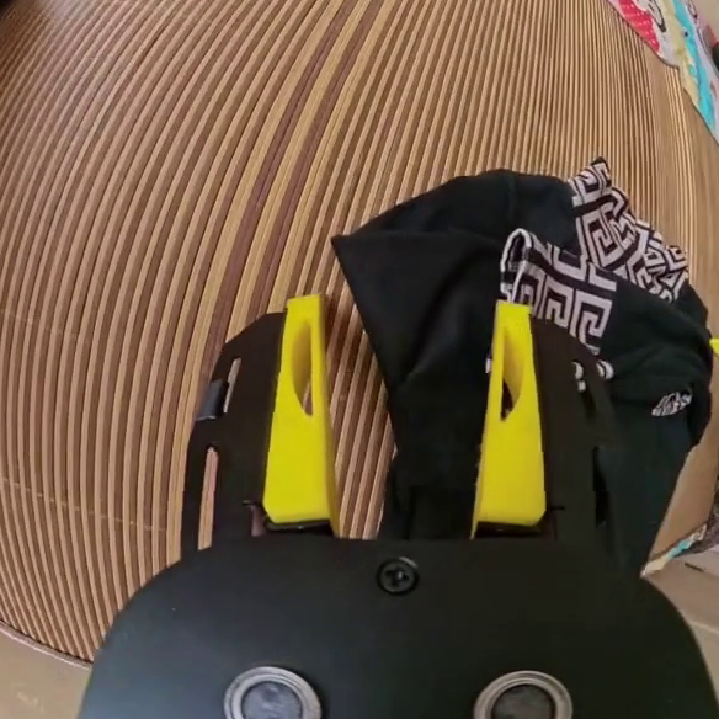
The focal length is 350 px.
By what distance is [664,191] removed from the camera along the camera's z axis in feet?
0.815

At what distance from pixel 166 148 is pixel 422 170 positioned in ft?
0.418

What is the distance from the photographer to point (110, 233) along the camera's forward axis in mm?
123

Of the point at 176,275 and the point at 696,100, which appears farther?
the point at 696,100

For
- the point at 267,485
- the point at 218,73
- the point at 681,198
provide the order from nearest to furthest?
1. the point at 267,485
2. the point at 218,73
3. the point at 681,198

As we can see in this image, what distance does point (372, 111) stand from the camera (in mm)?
148

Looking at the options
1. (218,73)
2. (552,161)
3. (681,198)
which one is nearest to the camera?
(218,73)

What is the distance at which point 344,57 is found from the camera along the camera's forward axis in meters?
0.139

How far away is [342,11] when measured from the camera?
0.132m

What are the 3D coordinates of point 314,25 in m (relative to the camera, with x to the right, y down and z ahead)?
(-0.033, -0.176, 0.130)

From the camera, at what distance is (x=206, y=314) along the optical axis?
0.141 m

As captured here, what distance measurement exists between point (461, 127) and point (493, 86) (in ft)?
0.166

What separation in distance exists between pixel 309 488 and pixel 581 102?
0.332 meters

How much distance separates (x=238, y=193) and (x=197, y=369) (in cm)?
7.8

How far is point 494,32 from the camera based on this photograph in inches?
6.38

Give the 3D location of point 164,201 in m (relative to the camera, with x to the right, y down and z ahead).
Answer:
(-0.087, -0.063, 0.128)

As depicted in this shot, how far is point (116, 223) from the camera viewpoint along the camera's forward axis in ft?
0.404

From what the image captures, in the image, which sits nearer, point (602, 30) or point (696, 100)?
point (602, 30)

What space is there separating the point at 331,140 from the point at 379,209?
4.2cm

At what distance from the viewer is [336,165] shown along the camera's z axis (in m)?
0.147

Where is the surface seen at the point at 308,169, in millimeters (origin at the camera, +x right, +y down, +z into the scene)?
(-26, -86, 144)

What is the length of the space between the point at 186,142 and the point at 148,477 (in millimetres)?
150

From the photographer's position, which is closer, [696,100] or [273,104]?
[273,104]
